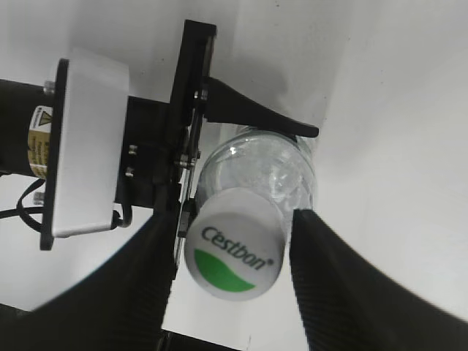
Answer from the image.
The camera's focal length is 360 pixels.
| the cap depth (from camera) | 0.11 meters |
